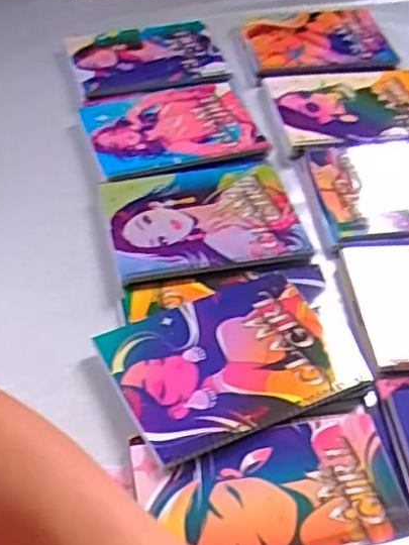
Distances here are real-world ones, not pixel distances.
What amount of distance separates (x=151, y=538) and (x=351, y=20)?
879mm

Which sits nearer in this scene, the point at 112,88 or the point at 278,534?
the point at 278,534

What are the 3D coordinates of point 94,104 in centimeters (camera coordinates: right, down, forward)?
(-13.4, -20.3, 81.4)

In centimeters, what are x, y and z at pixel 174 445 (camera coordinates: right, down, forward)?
(-2.3, 13.5, 50.1)

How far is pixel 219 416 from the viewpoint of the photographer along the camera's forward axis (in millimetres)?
520

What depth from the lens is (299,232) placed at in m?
0.677

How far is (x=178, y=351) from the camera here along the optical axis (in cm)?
56.6

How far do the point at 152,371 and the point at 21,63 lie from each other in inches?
20.04

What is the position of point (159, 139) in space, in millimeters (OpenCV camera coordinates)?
(-52, -150, 765)

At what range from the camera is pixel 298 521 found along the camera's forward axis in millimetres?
470

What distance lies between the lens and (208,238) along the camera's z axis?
0.660 meters

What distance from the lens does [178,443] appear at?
19.77 inches

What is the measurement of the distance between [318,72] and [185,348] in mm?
472

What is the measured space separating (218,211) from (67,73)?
305 millimetres

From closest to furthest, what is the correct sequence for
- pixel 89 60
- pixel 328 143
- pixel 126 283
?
pixel 126 283 < pixel 328 143 < pixel 89 60

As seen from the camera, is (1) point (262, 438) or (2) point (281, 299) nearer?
(1) point (262, 438)

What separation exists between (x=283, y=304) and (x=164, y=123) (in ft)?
0.949

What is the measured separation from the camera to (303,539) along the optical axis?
1.499 ft

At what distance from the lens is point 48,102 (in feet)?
2.714

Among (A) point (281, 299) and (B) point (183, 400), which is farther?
(A) point (281, 299)

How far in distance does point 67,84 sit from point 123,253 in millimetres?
296

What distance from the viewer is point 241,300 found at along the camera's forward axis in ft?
2.008

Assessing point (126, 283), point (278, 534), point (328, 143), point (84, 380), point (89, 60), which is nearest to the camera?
point (278, 534)
